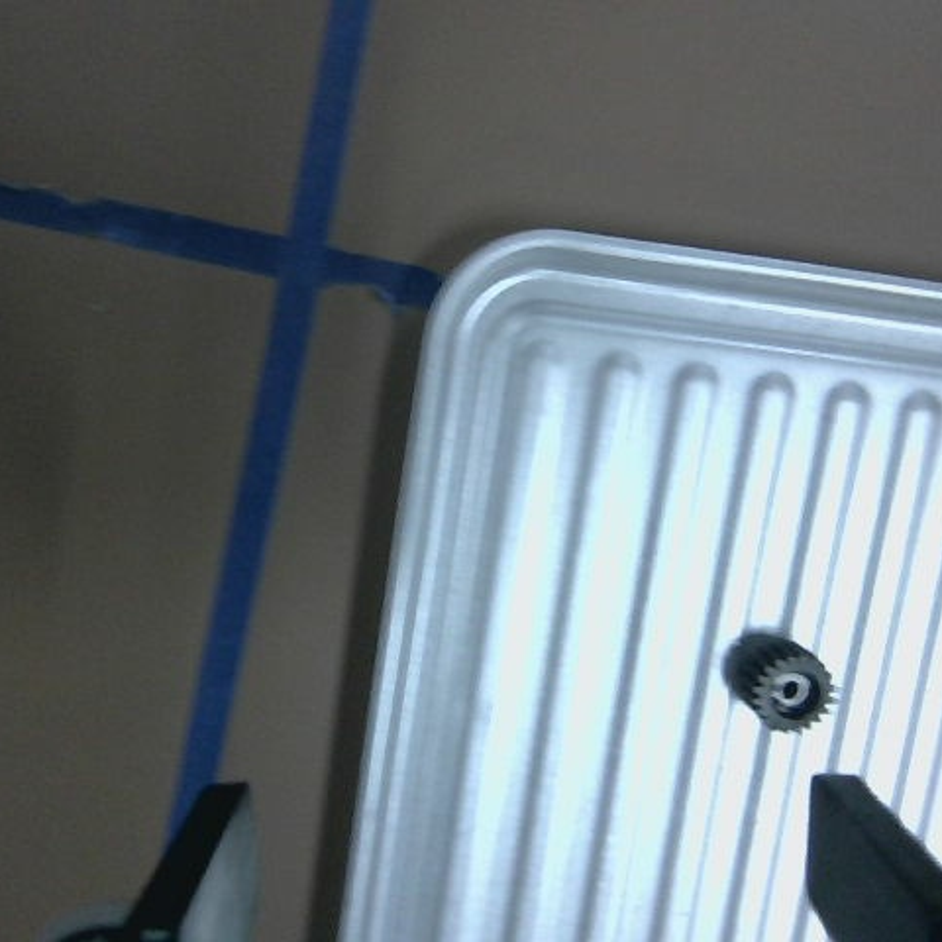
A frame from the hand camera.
Operator: Vertically, in the tool's frame, how far is it from the tool tip's line to the ribbed metal tray at (x=572, y=587)? Give it in mm. No need to be exact.
Robot: 25 millimeters up
Operator: Quick check: fingertips to the tray gear at (x=785, y=687), along the approach axis, how far? Give it in mm. No need to be exact.
Robot: approximately 70 millimeters
Operator: For alignment with the ribbed metal tray at (x=572, y=587), would you move the gripper left or right?
Robot: right
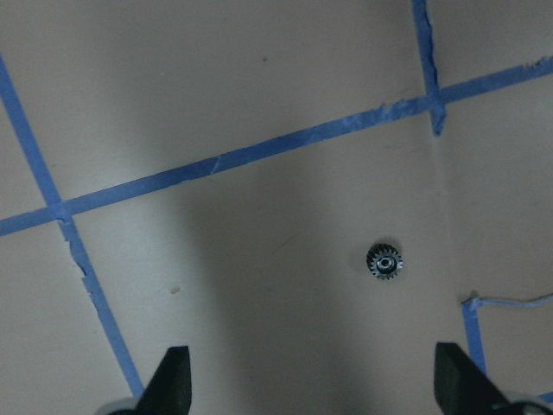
Operator: Vertically, in the tool's frame, how far is it from the tool tip's line to the table gear at (x=385, y=262)? Give it in mm. No need to be exact.
Robot: 14 millimeters up
Operator: Quick check: fingertips to the table gear at (x=385, y=262), along the approach axis, how far? Give it in mm. No need to be exact.
Robot: approximately 94 millimeters
Operator: For alignment with the table gear at (x=385, y=262), would you move the gripper left or right?
Robot: right
